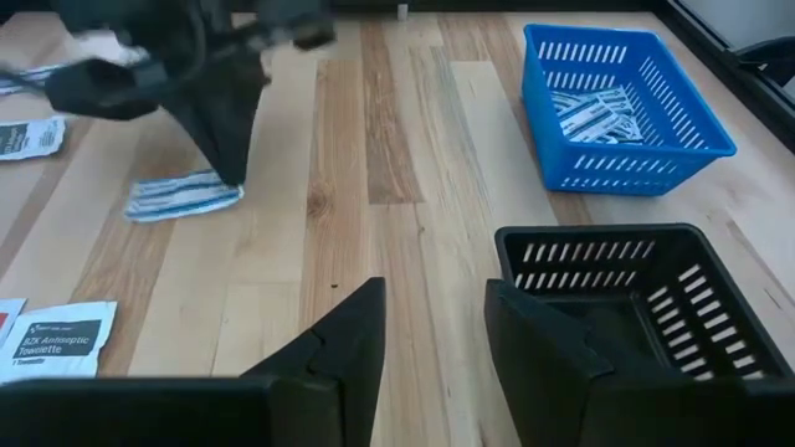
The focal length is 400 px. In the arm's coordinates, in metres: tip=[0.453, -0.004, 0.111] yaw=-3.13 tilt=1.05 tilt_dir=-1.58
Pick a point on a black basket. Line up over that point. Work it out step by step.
Black basket: pixel (634, 298)
Where the gripper would land: (410, 413)
Error right in the picture ~ 0.137 m
Error up in the picture ~ 0.065 m
Picture right, in the arm's axes = (cos(yaw), sin(yaw)) = (cos(-3.13), sin(-3.13)) = (-1.000, -0.012)
Picture up, in the arm's axes = (-sin(yaw), cos(yaw)) = (0.012, -1.000)
Move = error right * picture right + error up * picture up = 0.137 * (-1.000, -0.012) + 0.065 * (0.012, -1.000) = (-0.136, -0.067) m
Goal = tip + move = (0.453, -0.004) + (-0.136, -0.067) = (0.317, -0.071) m
Distance to move = sqrt((-0.136)**2 + (-0.067)**2) = 0.152 m
Already lined up (within 0.02 m)? 0.152 >= 0.02, so no
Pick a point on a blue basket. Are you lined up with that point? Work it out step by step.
Blue basket: pixel (616, 106)
Where the gripper would land: (410, 413)
Error right in the picture ~ 0.177 m
Error up in the picture ~ 0.238 m
Picture right, in the arm's axes = (cos(yaw), sin(yaw)) = (cos(-3.13), sin(-3.13)) = (-1.000, -0.012)
Picture up, in the arm's axes = (-sin(yaw), cos(yaw)) = (0.012, -1.000)
Move = error right * picture right + error up * picture up = 0.177 * (-1.000, -0.012) + 0.238 * (0.012, -1.000) = (-0.174, -0.240) m
Goal = tip + move = (0.453, -0.004) + (-0.174, -0.240) = (0.279, -0.244) m
Distance to move = sqrt((-0.174)**2 + (-0.240)**2) = 0.296 m
Lined up (within 0.02 m)? 0.296 >= 0.02, so no
